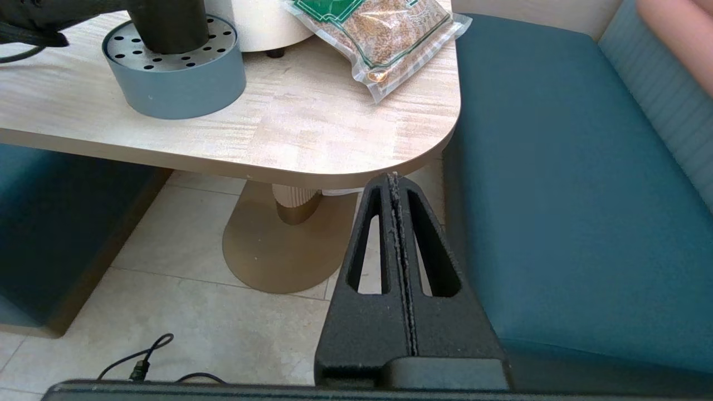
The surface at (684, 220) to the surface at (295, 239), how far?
roughly 0.844 metres
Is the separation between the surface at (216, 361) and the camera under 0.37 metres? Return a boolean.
false
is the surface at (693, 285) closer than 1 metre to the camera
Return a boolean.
true
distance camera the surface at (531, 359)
roughly 0.530 metres
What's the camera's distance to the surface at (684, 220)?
roughly 0.618 metres
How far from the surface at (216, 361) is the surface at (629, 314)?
roughly 0.813 metres
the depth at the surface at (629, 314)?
roughly 0.511 metres
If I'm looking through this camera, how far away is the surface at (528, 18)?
roughly 1.066 metres
